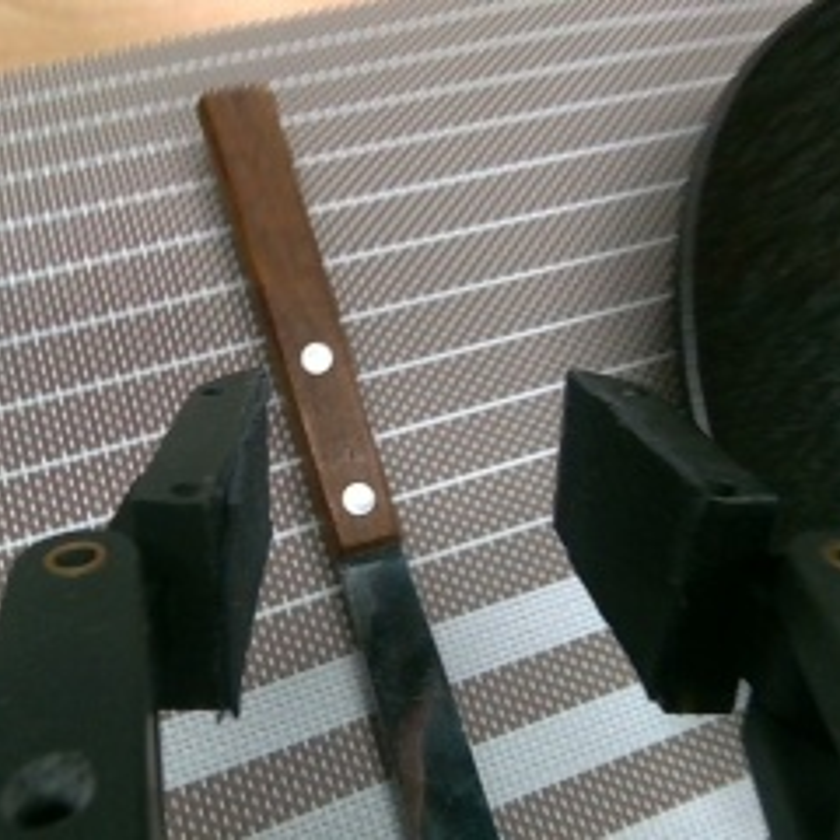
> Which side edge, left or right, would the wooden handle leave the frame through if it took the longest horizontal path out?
right
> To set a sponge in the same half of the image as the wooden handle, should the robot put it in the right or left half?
left
